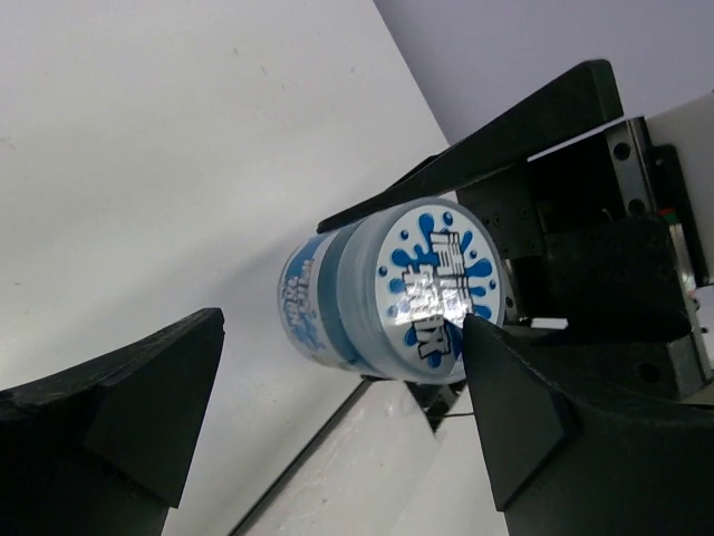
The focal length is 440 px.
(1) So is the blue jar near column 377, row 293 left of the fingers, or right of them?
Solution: Right, judging by the image.
